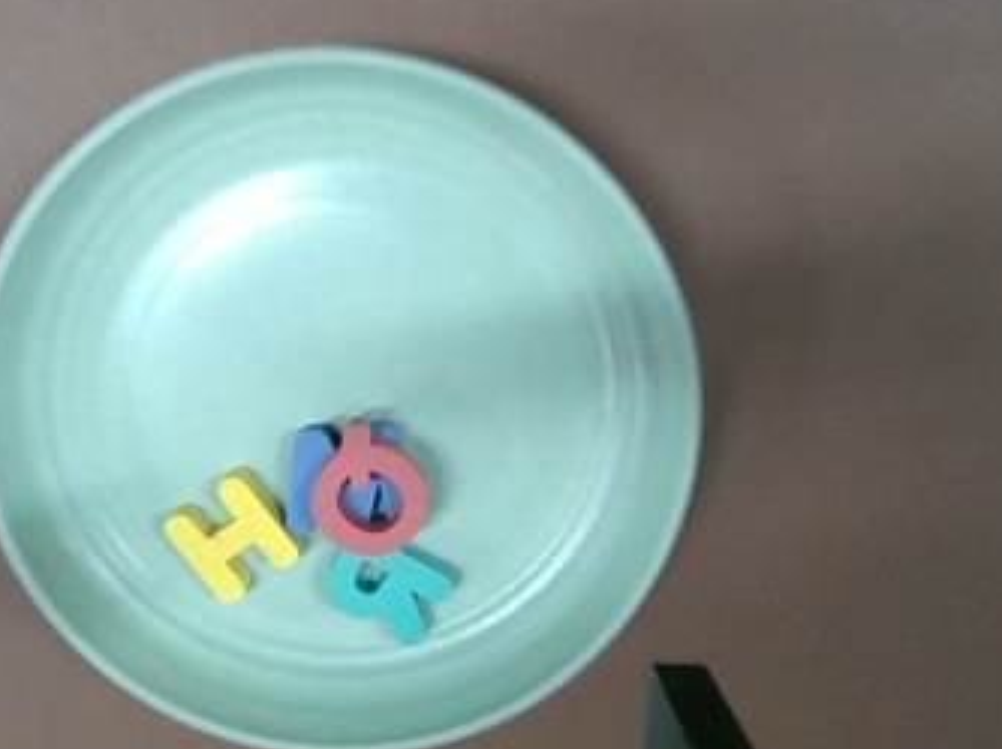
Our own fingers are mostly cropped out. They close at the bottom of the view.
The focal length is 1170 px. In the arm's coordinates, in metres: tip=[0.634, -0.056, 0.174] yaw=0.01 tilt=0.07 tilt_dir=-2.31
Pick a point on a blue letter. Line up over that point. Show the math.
Blue letter: at (317, 449)
Spot straight below the gripper: (375, 407)
Error right in the image ≈ -0.016 m
Error up in the image ≈ -0.011 m
Image right, in the arm's axes = (cos(yaw), sin(yaw)) = (cos(0.01), sin(0.01)) = (1.000, 0.010)
Image up, in the arm's axes = (-sin(yaw), cos(yaw)) = (-0.010, 1.000)
Move = error right · image right + error up · image up = -0.016 · (1.000, 0.010) + (-0.011) · (-0.010, 1.000) = (-0.016, -0.011) m
Goal = tip + move = (0.634, -0.056) + (-0.016, -0.011) = (0.618, -0.067) m
Distance to move = √((-0.016)² + (-0.011)²) = 0.019 m
Lined up before moving (within 0.02 m)? 0.019 < 0.02, so yes
